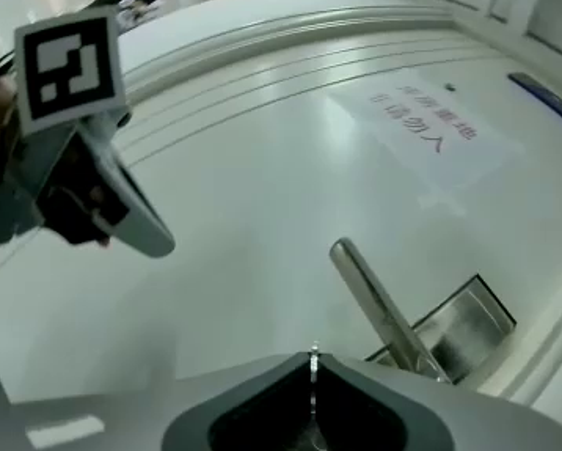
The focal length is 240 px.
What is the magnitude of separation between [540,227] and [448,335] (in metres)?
0.214

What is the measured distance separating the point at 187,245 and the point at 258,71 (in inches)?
17.57

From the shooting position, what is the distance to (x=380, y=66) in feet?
1.488

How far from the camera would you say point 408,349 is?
12.5cm

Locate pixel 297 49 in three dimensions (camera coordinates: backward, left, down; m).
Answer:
(-0.564, -0.028, -0.476)

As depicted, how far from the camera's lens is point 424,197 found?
259 mm

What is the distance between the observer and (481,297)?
0.181 m

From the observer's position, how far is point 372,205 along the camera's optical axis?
0.878 ft

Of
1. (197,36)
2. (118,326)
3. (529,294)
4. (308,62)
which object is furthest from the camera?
(197,36)

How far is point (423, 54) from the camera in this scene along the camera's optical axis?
48.5 cm

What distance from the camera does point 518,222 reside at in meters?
0.212

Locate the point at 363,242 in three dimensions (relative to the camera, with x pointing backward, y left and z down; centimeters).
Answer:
(-24.4, -8.9, 1.9)

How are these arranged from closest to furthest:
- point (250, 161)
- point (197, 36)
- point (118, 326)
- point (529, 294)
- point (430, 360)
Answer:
point (430, 360)
point (529, 294)
point (118, 326)
point (250, 161)
point (197, 36)

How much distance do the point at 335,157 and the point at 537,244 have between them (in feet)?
0.975

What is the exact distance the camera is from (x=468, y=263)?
0.673 feet

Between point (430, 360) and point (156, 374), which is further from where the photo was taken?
point (156, 374)

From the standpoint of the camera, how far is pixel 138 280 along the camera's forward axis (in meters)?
0.277

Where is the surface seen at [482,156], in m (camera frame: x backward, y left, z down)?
(-0.276, -0.303, -0.112)

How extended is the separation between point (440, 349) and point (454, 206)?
17.4 cm

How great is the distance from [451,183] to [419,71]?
353 mm

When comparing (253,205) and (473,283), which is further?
(253,205)

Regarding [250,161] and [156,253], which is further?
[250,161]

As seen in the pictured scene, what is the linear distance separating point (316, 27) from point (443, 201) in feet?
2.107
